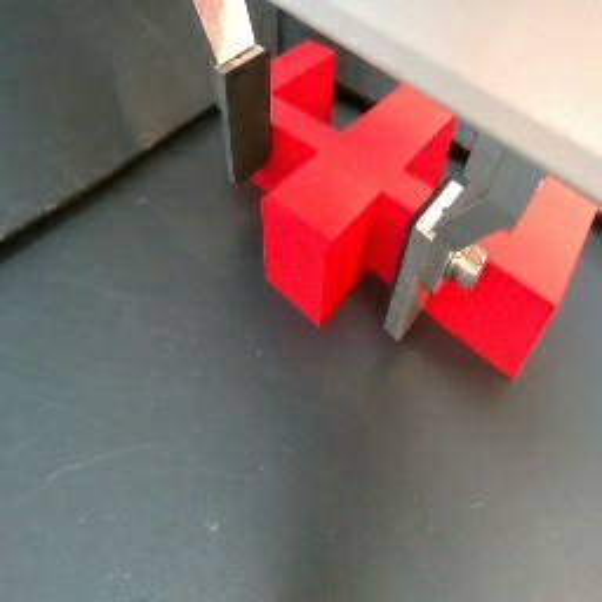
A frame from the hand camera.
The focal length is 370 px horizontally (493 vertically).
> Depth to pixel (x=243, y=523), please.
10.5 cm
> How far is pixel (x=41, y=534) from where the picture was taken?
10.3 cm
> I wonder if pixel (x=196, y=257) is further away from the camera than pixel (x=452, y=45).
yes
> What's the distance from my viewpoint to pixel (x=191, y=43)?
20.7 cm
> What distance is there between pixel (x=191, y=43) and pixel (x=81, y=382)?
15.4 cm
